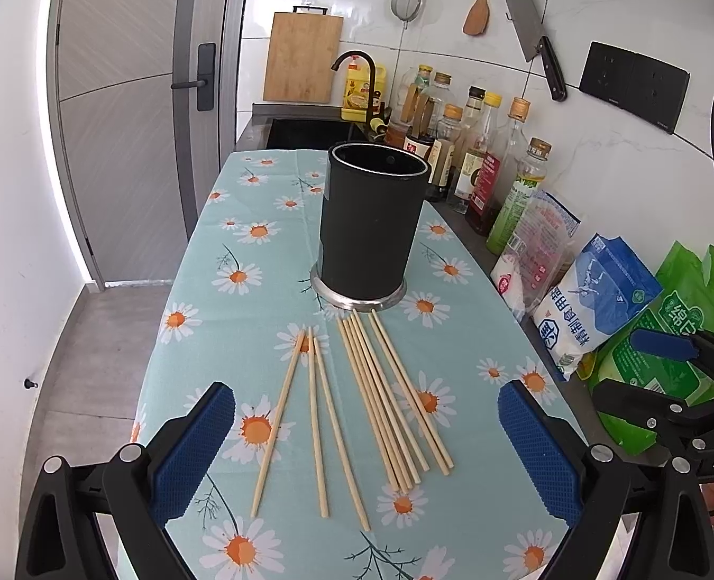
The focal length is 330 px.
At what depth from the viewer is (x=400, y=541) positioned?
191 mm

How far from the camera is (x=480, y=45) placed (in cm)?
54.7

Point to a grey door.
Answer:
(120, 99)

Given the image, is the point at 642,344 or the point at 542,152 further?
the point at 542,152

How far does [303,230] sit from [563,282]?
0.373 metres

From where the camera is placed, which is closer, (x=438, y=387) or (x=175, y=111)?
(x=438, y=387)

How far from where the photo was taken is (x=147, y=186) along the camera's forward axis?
1.200 metres

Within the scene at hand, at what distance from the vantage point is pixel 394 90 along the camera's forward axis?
109.9cm

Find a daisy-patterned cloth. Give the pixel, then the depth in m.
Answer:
(241,236), 0.457 m

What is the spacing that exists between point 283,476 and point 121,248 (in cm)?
166.0

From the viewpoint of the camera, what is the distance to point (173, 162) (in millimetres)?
1165

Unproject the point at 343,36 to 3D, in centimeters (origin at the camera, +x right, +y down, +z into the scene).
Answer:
(-6.1, -94.3, 94.9)

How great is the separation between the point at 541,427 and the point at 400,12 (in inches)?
49.33

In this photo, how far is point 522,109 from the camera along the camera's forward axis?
0.424 m

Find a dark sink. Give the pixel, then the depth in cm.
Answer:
(305, 133), 111.4 cm

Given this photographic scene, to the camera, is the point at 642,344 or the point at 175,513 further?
the point at 642,344

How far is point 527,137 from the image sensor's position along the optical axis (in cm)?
47.0

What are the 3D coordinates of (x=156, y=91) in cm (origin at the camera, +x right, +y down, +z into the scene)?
(-80.6, -78.6, 93.8)

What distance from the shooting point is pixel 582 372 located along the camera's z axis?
33.4 cm

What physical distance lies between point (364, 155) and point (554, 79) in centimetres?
34.5
